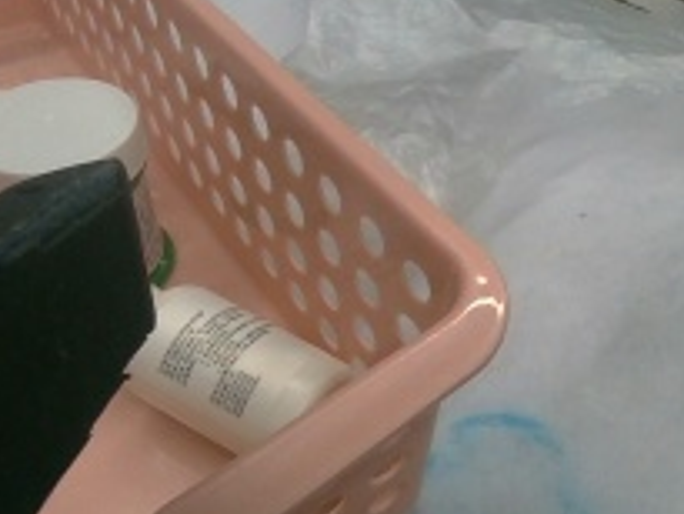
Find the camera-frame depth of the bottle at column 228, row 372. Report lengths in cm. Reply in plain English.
Measured from the camera, the bottle at column 228, row 372 is 17.2 cm away.
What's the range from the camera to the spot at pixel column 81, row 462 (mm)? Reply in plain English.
The camera is separated from the spot at pixel column 81, row 462 by 192 mm.
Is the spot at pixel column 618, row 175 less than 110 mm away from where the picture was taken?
Nope.
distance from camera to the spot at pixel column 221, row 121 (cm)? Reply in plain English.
The spot at pixel column 221, row 121 has a depth from the camera of 19.4 cm.
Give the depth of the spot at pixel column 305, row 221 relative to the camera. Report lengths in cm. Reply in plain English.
The distance from the camera to the spot at pixel column 305, row 221 is 17.3 cm.
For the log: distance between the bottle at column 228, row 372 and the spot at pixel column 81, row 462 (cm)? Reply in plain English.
Going straight from the bottle at column 228, row 372 to the spot at pixel column 81, row 462 covers 4.9 cm.
